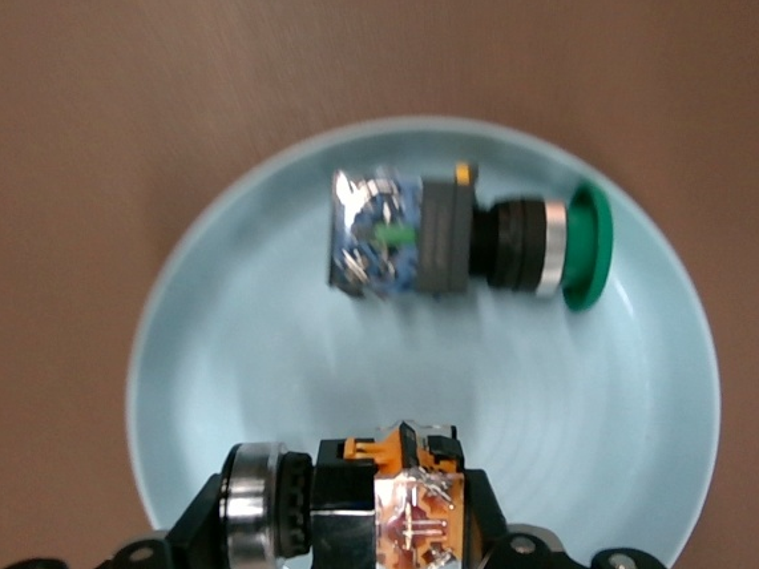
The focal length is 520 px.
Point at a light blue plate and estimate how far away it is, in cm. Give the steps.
Location: (585, 412)
Edges: (146, 309), (714, 357)
Apparent size = √((714 − 146)² + (357 − 309)²) = 570 px
Actual size ≈ 17.6 cm
Depth = focal length × actual size / apparent size = 520 × 17.6 / 570 = 16.1 cm
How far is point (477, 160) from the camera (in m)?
0.161
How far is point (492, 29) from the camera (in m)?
0.169
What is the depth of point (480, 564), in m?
0.116
